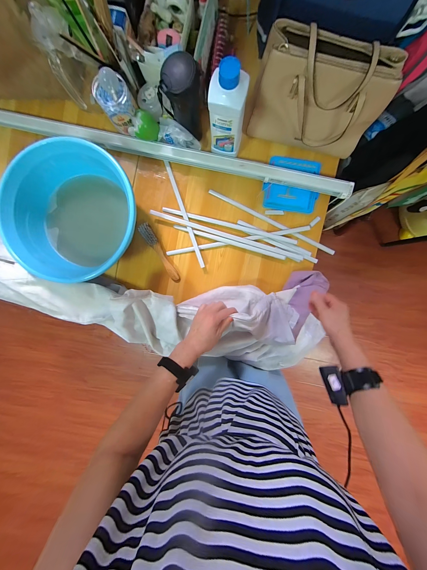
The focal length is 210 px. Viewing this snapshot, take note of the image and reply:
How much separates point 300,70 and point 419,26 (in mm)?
274

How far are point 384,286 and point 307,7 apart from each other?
145.1 cm

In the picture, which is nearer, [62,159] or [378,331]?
[62,159]

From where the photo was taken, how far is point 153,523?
0.22 m

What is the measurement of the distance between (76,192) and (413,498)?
93.4 centimetres

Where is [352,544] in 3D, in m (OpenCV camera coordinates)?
(0.132, 0.246, 0.197)

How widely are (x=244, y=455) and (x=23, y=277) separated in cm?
68.7

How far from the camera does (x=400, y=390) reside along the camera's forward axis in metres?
1.42

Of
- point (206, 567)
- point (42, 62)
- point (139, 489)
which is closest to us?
point (206, 567)

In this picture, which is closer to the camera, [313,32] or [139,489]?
[139,489]

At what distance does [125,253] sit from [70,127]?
371 mm

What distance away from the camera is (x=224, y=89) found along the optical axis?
1.388ft

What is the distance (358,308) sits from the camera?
1.51 m

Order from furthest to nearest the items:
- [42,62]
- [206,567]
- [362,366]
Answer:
[42,62] > [362,366] > [206,567]

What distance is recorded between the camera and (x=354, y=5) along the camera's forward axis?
0.39m

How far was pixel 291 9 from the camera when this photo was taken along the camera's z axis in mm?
434

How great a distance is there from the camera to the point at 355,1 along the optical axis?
0.39 m

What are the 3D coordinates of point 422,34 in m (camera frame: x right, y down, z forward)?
(0.500, -0.598, 0.497)

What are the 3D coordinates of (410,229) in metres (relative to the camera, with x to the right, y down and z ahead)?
(1.147, -0.325, 1.213)

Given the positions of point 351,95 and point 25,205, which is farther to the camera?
point 25,205

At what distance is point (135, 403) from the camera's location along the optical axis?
0.39 m

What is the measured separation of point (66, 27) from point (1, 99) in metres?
0.36

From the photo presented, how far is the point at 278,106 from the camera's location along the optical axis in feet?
1.64
